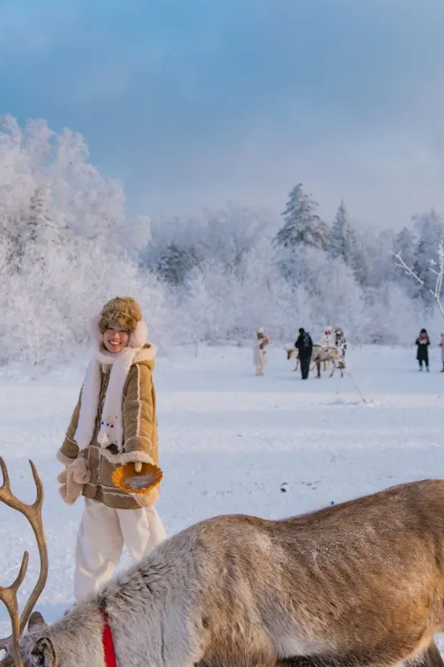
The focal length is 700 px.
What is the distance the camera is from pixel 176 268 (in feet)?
214

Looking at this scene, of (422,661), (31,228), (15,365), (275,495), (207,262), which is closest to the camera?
(422,661)

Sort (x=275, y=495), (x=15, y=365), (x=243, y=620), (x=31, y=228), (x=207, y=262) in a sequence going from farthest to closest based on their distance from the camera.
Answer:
(x=207, y=262), (x=31, y=228), (x=15, y=365), (x=275, y=495), (x=243, y=620)

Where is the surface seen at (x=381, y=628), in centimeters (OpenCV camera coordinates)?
(63, 118, 282)

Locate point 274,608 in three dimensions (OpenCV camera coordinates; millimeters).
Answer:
(208, 1088, 2769)

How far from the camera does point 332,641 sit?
2.80m

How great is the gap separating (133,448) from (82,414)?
1.99 ft

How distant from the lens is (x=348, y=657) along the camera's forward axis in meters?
2.81

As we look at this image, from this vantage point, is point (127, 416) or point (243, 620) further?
point (127, 416)

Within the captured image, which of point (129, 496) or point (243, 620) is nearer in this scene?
point (243, 620)

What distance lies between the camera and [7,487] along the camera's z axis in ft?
10.0

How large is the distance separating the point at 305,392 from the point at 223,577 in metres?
18.0

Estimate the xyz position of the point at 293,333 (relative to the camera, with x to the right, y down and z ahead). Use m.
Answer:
(5.24, 0.07, 52.83)

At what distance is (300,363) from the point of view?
2470cm

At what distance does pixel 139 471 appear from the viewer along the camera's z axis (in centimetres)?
404

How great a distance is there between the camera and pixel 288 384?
23.1 meters

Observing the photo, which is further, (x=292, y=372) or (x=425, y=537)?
(x=292, y=372)

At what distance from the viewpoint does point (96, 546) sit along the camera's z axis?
175 inches

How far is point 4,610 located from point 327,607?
123 inches

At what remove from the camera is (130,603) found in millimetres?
2757

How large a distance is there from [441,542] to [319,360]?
2186cm

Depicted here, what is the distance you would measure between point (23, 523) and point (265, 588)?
4.96 metres

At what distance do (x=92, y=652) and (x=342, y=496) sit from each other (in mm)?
5904
